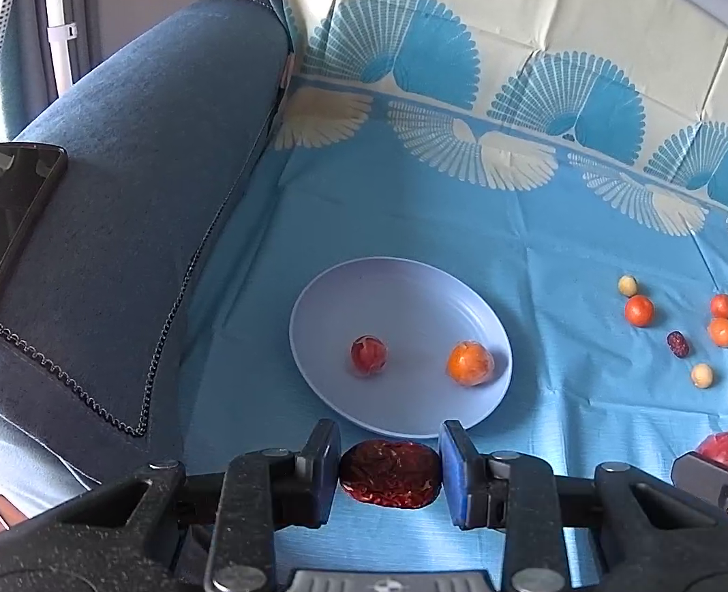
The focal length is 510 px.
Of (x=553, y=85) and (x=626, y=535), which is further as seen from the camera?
(x=553, y=85)

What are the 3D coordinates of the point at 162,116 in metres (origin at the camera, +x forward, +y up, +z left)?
(0.397, 0.155, 0.176)

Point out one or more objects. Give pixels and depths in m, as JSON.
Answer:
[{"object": "wrinkled dried red date", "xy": [387, 473], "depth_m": 0.132}]

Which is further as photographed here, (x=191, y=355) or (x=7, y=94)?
(x=7, y=94)

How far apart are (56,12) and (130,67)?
376 mm

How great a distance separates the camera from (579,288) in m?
0.549

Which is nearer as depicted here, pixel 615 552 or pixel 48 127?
pixel 615 552

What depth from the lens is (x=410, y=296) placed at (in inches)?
19.11

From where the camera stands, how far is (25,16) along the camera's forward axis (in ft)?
2.005

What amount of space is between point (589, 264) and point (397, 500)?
0.533 metres

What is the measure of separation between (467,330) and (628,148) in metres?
0.513

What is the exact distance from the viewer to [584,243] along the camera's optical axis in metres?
0.609

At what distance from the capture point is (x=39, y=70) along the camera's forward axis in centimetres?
69.9

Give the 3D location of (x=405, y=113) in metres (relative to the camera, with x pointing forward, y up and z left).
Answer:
(0.718, 0.270, -0.059)

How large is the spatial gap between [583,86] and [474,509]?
759 millimetres

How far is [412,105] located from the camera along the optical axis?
71.9cm

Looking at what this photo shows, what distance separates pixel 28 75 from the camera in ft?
2.251

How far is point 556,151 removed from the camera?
2.415 feet
